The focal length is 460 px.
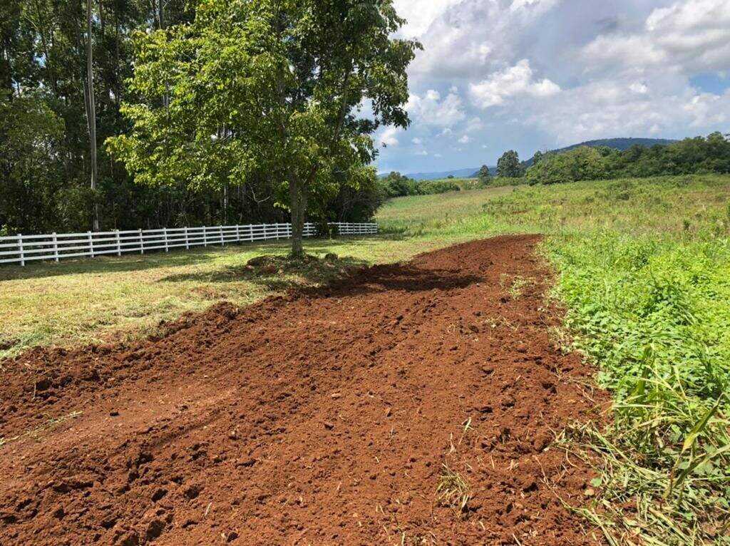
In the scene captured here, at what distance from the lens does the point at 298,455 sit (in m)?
3.44

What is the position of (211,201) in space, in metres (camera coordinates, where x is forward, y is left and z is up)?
(26.69, 8.93, 4.17)

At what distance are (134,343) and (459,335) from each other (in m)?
4.23

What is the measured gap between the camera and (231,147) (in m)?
11.3

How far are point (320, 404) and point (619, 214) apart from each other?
118 ft

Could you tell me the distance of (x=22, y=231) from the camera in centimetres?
1869

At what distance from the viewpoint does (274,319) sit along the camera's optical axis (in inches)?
284

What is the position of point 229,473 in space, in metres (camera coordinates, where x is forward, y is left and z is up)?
(3.27, 0.97, -1.43)

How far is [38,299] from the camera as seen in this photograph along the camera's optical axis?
26.2 feet

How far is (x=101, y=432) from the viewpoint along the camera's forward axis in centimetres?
385

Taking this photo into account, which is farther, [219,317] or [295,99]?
[295,99]

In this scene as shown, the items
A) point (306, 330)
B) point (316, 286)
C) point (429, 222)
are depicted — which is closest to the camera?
point (306, 330)

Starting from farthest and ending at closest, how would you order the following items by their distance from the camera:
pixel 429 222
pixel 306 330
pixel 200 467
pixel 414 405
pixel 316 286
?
pixel 429 222, pixel 316 286, pixel 306 330, pixel 414 405, pixel 200 467

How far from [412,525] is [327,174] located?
11109 millimetres

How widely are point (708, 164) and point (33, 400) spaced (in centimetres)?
8917

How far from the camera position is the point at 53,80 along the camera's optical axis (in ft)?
84.7

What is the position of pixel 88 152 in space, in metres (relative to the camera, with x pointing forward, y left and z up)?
(25.83, 15.58, 6.80)

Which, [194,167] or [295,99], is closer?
[194,167]

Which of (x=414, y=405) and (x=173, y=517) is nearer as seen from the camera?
(x=173, y=517)

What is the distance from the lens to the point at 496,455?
3227 millimetres

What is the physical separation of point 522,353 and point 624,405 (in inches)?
68.1

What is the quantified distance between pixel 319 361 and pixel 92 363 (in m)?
2.61

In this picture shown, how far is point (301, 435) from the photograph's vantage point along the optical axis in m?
3.72
